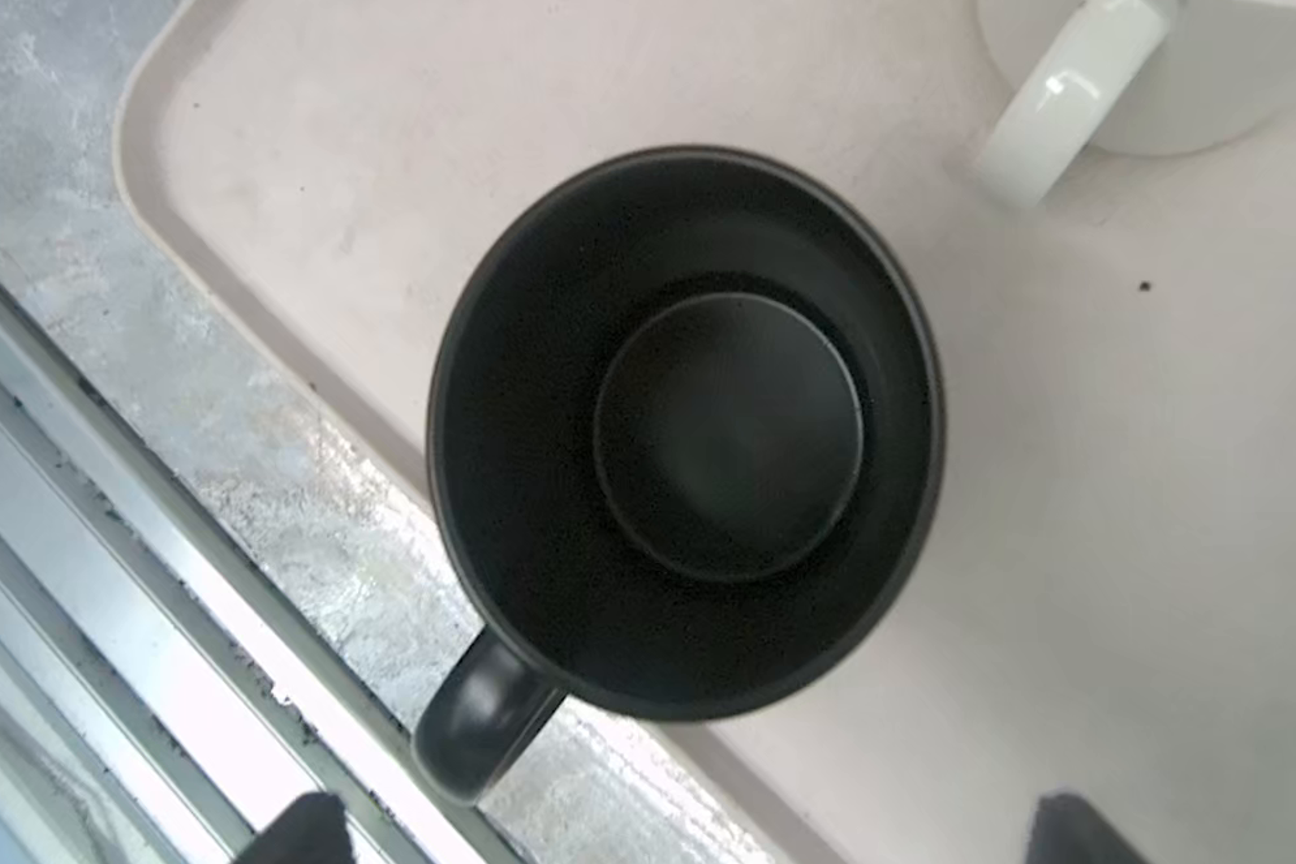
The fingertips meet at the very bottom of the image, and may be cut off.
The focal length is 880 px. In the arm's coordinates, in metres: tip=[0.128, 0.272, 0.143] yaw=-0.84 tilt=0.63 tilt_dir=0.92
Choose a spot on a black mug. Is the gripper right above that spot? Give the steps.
Black mug: at (680, 442)
Where the gripper would land: (709, 751)
Offset right in the image ≈ -0.017 m
Offset up in the image ≈ 0.046 m
Image right, in the arm's axes = (cos(yaw), sin(yaw)) = (cos(-0.84), sin(-0.84)) = (0.667, -0.745)
Image up, in the arm's axes = (-sin(yaw), cos(yaw)) = (0.745, 0.667)
Move = offset right × image right + offset up × image up = -0.017 × (0.667, -0.745) + 0.046 × (0.745, 0.667) = (0.023, 0.043) m
Target = tip + move = (0.128, 0.272) + (0.023, 0.043) = (0.151, 0.315) m
Distance to move = √(0.023² + 0.043²) = 0.049 m
Lined up (within 0.02 m)? 0.049 ≥ 0.02, so no
